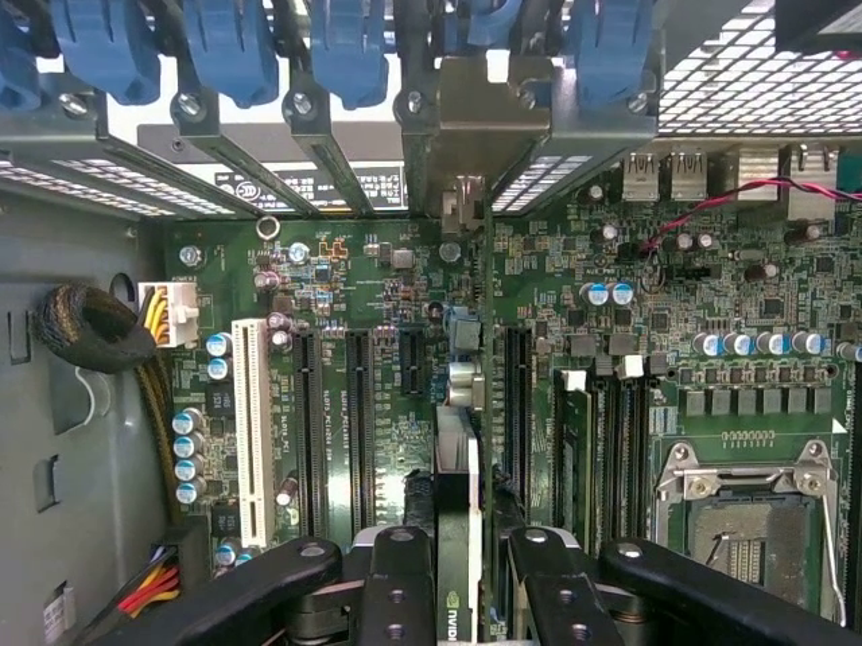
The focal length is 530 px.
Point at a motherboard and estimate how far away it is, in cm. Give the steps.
Position in the image: (671, 384)
Edge pixels: (173, 372), (852, 411)
Size in pixels = sqrt((852 - 173)^2 + (411 - 372)^2) = 680 px
Physical size: about 27.3 cm
Depth = focal length * physical size / size in pixels = 530 * 27.3 / 680 = 21.3 cm
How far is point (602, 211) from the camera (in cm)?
20.5
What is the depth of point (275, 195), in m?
0.165
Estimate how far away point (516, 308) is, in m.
0.208
